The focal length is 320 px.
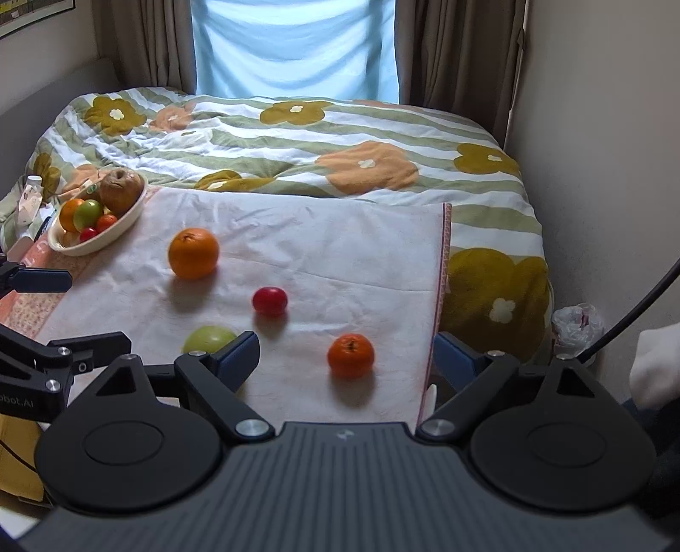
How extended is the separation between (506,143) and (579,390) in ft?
4.84

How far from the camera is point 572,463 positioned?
0.04m

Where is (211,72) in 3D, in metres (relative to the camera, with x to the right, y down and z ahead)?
(-0.757, -1.085, 1.455)

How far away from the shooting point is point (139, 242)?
0.37 m

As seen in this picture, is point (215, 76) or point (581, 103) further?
point (215, 76)

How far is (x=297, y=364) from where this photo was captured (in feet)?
0.88

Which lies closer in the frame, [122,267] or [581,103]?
[122,267]

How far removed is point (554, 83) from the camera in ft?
2.49

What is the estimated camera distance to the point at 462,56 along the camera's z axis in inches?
43.09

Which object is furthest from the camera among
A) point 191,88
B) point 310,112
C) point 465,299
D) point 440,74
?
point 191,88

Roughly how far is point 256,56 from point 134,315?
5.243 feet

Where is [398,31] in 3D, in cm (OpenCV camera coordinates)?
(23.6, -102.0, 110.8)

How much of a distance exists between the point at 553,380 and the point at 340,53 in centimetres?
166.2

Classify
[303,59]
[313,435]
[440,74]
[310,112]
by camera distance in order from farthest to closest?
1. [303,59]
2. [440,74]
3. [310,112]
4. [313,435]

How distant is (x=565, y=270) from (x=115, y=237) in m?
1.03

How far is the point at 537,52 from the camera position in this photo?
2.729 feet

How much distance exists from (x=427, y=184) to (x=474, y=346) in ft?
1.45

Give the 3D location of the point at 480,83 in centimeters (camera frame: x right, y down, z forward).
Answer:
(61.0, -80.9, 116.4)

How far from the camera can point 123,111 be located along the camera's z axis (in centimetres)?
109.2

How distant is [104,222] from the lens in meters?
0.35

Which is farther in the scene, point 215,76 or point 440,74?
point 215,76

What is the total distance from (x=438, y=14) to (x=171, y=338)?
1.46 metres

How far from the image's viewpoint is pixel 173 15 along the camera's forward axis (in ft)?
3.55
